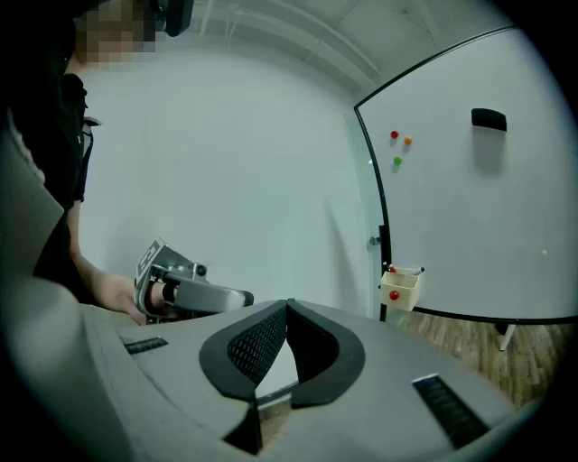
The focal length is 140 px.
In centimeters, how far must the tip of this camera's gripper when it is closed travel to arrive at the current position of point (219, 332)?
6.0

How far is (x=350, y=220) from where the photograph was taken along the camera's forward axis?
1.04 metres

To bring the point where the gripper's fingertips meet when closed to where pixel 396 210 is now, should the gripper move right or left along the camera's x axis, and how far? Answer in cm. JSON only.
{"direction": "right", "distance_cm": 39.2}

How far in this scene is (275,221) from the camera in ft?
2.31

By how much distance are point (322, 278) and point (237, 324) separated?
2.812 feet

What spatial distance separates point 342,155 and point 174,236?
133.3 centimetres

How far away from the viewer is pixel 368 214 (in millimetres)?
1189

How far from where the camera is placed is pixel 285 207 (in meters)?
0.75

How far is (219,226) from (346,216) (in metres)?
0.88

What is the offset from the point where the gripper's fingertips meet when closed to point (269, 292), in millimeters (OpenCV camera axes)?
(-93, 269, 546)

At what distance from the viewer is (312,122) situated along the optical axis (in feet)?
3.11

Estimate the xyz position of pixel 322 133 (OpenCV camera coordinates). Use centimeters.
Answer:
(28.0, -79.9, 98.7)

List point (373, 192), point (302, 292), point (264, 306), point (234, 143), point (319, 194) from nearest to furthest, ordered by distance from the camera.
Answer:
point (264, 306) → point (234, 143) → point (302, 292) → point (319, 194) → point (373, 192)

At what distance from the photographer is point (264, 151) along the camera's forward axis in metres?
0.70

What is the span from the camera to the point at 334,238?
92.4cm

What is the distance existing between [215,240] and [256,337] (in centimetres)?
57.1

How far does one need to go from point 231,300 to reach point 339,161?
1.23m

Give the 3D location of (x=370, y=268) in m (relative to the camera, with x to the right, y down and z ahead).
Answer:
(0.774, 0.371, 1.161)

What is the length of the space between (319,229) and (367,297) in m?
0.89

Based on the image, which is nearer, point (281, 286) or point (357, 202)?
point (281, 286)

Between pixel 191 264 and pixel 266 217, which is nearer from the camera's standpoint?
pixel 191 264

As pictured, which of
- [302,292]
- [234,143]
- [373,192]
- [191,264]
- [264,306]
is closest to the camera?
[264,306]

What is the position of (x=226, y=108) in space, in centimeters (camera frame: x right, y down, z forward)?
(-36.8, -70.7, 60.0)

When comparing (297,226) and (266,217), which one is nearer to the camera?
(266,217)

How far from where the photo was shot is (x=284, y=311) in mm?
94

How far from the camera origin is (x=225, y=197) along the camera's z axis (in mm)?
587

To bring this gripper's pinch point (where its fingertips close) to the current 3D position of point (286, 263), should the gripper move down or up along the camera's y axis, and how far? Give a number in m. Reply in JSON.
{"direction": "down", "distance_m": 0.132}
